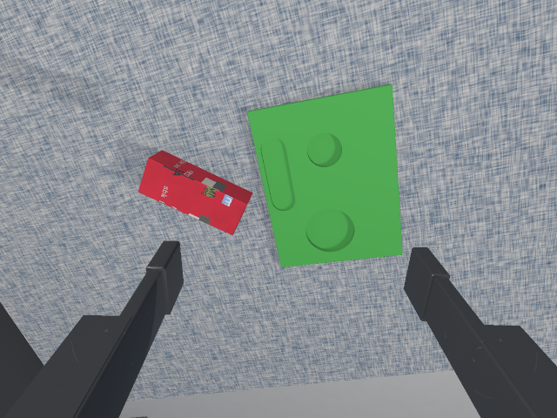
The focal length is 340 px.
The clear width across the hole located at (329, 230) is 0.052 meters.
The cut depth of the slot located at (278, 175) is 0.003 meters.
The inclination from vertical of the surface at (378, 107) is 90°.
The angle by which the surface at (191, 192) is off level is 0°.
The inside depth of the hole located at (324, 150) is 0.006 meters.
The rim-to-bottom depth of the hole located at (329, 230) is 0.006 meters.
